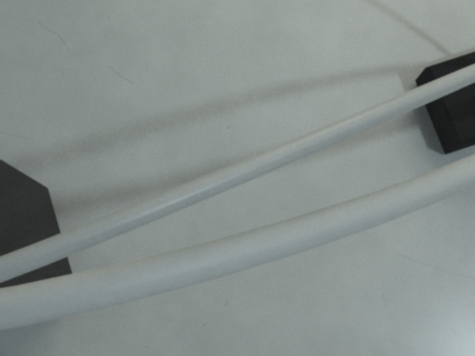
1. Depth of point x=305, y=41 minus depth of point x=30, y=208? In m, please.
approx. 0.074 m
2. Depth of point x=194, y=81 minus depth of point x=439, y=85? In m, please.
approx. 0.228 m
3. Where along the depth axis is point x=441, y=129, counting from the camera? In m, please.
approx. 0.394 m
4. What depth would a depth sensor at the camera report for point x=253, y=271? In m, please.
approx. 0.390 m
5. Where along the depth axis is point x=473, y=276, counting from the camera? In m, please.
approx. 0.389 m
